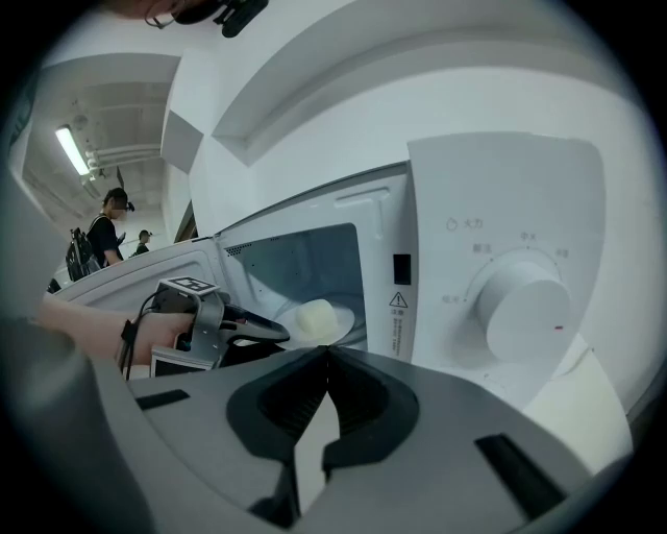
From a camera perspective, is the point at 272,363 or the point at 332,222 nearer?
the point at 272,363

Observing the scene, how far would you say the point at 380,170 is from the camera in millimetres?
87

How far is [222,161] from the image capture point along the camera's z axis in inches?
19.75

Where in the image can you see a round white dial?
(525, 309)

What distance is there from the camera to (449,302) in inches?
2.38

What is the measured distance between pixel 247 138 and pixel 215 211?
1.224 ft

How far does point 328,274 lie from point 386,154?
0.346m

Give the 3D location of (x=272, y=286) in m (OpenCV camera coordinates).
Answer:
(-0.155, 0.047, 0.388)

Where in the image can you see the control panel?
(499, 260)

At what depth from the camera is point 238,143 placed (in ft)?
1.749

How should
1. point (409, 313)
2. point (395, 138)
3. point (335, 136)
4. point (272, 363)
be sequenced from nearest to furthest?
point (272, 363) < point (409, 313) < point (395, 138) < point (335, 136)

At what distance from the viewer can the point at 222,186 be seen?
1.711 feet

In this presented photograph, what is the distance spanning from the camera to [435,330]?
2.68 inches

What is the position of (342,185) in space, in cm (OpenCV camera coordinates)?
(0.7, -5.9, 10.4)

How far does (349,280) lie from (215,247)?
317 millimetres

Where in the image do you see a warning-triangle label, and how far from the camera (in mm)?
(399, 302), 107 mm

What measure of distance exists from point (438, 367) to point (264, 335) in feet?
0.661

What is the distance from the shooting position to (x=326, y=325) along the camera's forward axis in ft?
0.817

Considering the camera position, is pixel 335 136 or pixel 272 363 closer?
pixel 272 363

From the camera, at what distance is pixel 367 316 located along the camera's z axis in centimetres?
12.9
